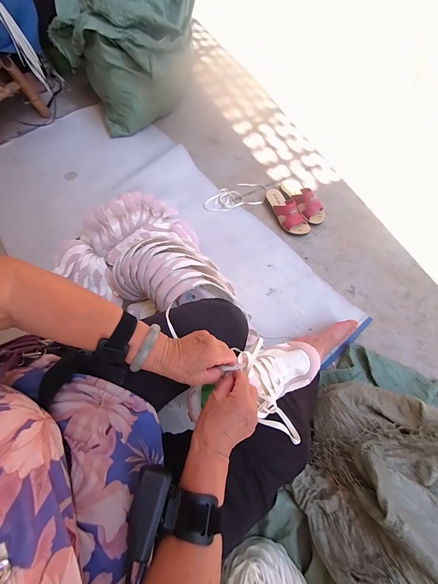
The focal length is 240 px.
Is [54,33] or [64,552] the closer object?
[64,552]

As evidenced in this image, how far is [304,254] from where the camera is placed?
87.5 centimetres

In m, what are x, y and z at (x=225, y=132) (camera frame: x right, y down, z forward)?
(0.027, -0.700, 1.049)

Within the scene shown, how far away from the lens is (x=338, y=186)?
0.977m

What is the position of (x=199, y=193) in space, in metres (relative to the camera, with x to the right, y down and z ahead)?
(-0.080, -0.396, 0.957)

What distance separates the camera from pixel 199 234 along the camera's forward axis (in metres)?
0.878

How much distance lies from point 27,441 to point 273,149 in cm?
121.4

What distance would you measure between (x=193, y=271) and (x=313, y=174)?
0.780 metres

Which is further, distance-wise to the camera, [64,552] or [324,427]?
[324,427]

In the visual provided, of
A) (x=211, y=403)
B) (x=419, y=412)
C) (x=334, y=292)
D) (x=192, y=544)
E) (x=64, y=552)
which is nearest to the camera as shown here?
(x=64, y=552)

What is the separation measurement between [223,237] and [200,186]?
0.262m

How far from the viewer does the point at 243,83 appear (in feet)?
3.747

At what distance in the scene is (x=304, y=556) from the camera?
55.6 centimetres

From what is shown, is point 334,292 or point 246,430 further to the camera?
point 334,292

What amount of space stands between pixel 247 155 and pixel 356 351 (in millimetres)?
886

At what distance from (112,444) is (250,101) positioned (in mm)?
1395

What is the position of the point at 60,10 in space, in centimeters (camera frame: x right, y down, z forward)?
(-63.5, -112.8, 95.4)

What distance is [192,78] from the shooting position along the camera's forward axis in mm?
943

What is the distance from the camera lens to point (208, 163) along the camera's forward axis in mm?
1021

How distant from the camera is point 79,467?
249mm

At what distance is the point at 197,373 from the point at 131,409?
0.117m

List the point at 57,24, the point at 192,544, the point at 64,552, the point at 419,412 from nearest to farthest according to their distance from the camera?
the point at 64,552
the point at 192,544
the point at 419,412
the point at 57,24

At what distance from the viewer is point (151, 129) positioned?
1.077 metres
